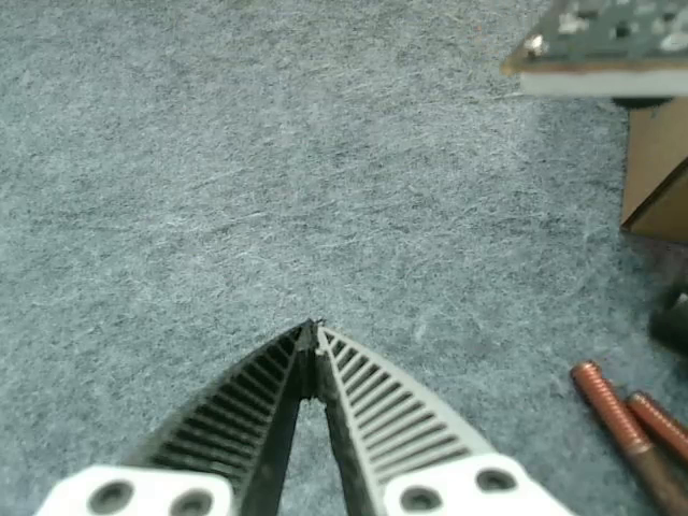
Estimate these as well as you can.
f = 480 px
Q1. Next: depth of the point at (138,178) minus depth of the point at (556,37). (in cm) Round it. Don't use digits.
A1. Thirteen centimetres.

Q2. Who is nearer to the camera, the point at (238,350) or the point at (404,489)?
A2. The point at (404,489).

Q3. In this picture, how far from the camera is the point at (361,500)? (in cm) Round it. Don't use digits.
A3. Eight centimetres.

